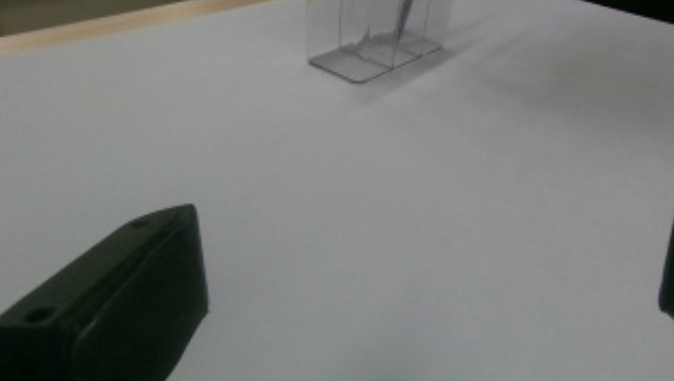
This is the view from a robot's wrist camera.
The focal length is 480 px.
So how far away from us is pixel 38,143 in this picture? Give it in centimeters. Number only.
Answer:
29
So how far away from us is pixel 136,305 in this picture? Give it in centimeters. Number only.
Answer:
7
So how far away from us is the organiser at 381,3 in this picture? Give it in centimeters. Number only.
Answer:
34
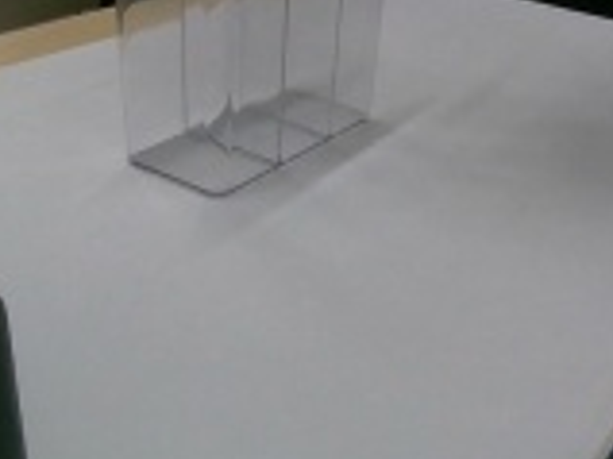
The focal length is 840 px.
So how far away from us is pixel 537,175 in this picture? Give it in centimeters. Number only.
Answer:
41
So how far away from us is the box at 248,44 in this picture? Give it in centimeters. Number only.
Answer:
35
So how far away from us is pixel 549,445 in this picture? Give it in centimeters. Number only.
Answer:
25
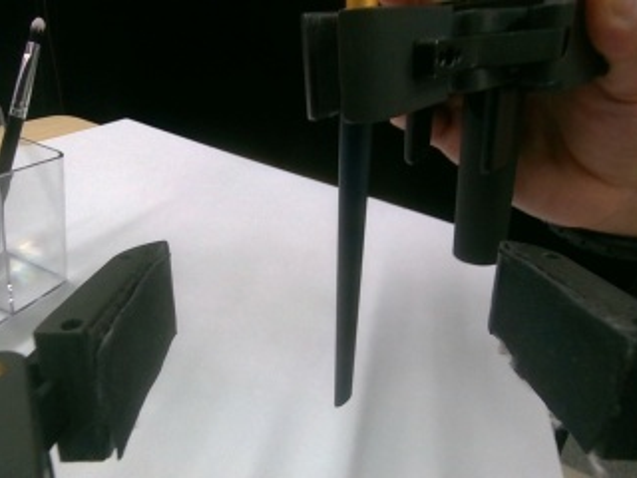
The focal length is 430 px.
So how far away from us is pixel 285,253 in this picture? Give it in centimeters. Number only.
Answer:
36
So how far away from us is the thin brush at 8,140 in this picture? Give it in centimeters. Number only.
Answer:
22
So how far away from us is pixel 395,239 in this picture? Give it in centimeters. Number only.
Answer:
43
